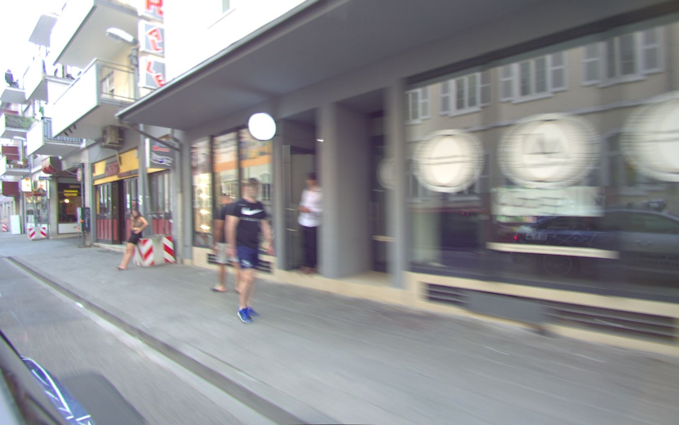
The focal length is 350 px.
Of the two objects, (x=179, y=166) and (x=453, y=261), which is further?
(x=179, y=166)

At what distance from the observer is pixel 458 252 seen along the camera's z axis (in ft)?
14.7

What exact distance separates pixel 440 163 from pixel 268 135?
11.3ft

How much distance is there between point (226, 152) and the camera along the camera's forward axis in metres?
8.04

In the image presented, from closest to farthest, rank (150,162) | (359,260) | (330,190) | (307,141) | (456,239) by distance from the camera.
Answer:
1. (456,239)
2. (330,190)
3. (359,260)
4. (307,141)
5. (150,162)

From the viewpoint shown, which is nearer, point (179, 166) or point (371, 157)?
point (371, 157)

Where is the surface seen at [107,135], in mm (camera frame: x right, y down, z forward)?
(-8087, -2617, 12593)

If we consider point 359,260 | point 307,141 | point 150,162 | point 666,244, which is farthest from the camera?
point 150,162

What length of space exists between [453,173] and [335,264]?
4.08 metres

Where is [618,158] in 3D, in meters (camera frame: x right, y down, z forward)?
(2.69, -0.49, 3.34)

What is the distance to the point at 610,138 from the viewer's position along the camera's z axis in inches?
134

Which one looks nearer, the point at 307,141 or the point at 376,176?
the point at 376,176

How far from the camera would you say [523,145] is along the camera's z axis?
156 inches

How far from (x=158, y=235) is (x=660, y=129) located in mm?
11730

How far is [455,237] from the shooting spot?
4.49 meters

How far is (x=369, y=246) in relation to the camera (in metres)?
6.49

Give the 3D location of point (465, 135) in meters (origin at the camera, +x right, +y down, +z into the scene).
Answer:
(1.65, -0.93, 4.44)

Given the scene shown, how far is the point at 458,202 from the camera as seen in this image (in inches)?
176

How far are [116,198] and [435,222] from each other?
44.5 feet

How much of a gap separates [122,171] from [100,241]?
4186 mm

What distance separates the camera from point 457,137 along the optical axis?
444 cm

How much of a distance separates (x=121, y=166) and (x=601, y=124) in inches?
596

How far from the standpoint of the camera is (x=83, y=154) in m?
16.4
